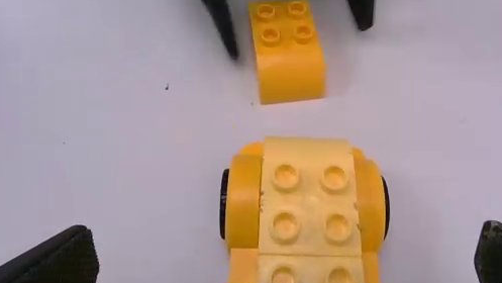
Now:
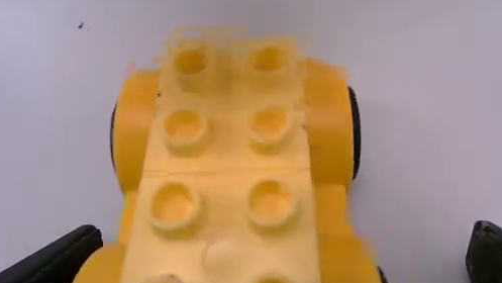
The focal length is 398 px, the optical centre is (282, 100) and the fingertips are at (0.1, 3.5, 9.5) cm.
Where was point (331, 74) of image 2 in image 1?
[369, 169]
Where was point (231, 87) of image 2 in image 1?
[310, 195]
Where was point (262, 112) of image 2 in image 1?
[332, 216]
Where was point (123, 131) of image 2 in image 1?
[233, 208]
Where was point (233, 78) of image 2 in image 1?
[311, 187]
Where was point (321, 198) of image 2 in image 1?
[365, 267]
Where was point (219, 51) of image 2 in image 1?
[300, 164]
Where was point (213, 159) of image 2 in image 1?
[303, 248]
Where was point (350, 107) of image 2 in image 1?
[383, 193]
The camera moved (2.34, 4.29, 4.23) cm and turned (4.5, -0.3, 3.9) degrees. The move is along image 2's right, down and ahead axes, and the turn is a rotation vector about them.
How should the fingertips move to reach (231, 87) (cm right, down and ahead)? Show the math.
Same point in image 1: (310, 195)
Lens distortion: small
Without the rotation = (310, 195) rotated by (-4.5, 0.3, -3.9) degrees = (320, 226)
Parallax in y = 226 - 87 = 139 px
Pixels from centre = 226 - 100 = 126 px
Depth = (focal length * move down - pixels from centre * move ahead) / parallax = (398 * 4.29 - 126 * 4.23) / 139 = (1707.42 - 532.98) / 139 = 1174.44 / 139 = 8.4 cm
Right of the camera = (x - centre x) * depth / focal length = (231 - 282) * 8.4 / 398 = -1.1 cm
Down from the camera = (y - centre y) * depth / focal length = (87 - 100) * 8.4 / 398 = -0.3 cm
Offset = (right, down, depth) - fingertips = (-1.1, -0.3, 8.4) - (0.1, 3.5, 9.5) = (-1.2, -3.8, -1.1) cm
Between the fingers? no
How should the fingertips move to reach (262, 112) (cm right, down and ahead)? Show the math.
Same point in image 1: (332, 216)
Lens distortion: small
Without the rotation = (332, 216) rotated by (-4.5, 0.3, -3.9) degrees = (345, 247)
Parallax in y = 247 - 112 = 135 px
Pixels from centre = 247 - 100 = 147 px
Depth = (focal length * move down - pixels from centre * move ahead) / parallax = (398 * 4.29 - 147 * 4.23) / 135 = (1707.42 - 621.81) / 135 = 1085.61 / 135 = 8.0 cm
Right of the camera = (x - centre x) * depth / focal length = (262 - 282) * 8.0 / 398 = -0.4 cm
Down from the camera = (y - centre y) * depth / focal length = (112 - 100) * 8.0 / 398 = 0.2 cm
Offset = (right, down, depth) - fingertips = (-0.4, 0.2, 8.0) - (0.1, 3.5, 9.5) = (-0.5, -3.3, -1.5) cm
Between the fingers? no
